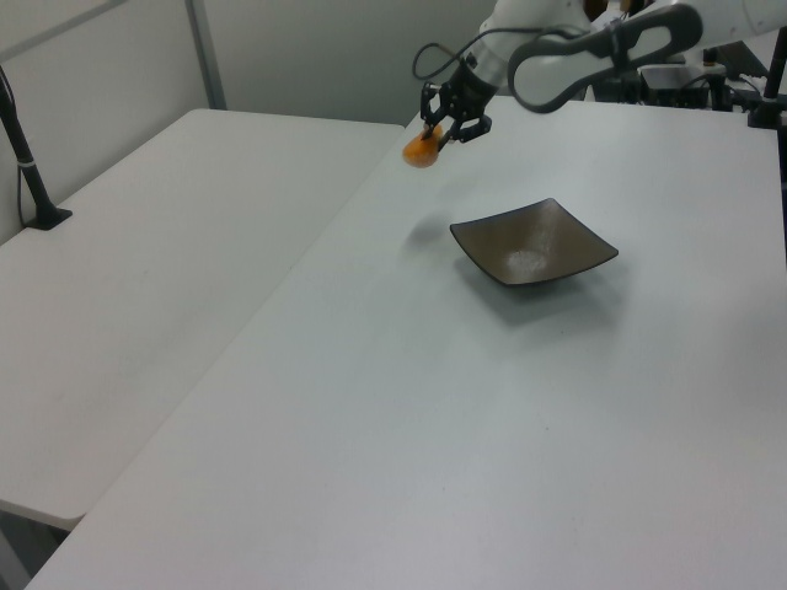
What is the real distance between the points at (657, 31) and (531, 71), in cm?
16.5
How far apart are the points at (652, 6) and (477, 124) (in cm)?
37.7
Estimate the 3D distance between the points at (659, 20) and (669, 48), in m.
0.037
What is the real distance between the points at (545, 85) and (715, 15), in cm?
22.1
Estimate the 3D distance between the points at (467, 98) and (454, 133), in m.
0.094
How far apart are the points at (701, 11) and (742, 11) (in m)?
0.047
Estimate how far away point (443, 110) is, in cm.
124.9
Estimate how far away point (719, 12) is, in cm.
92.5
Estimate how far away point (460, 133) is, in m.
1.288
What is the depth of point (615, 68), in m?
0.983
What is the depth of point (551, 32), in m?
1.054
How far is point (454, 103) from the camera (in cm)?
123.2
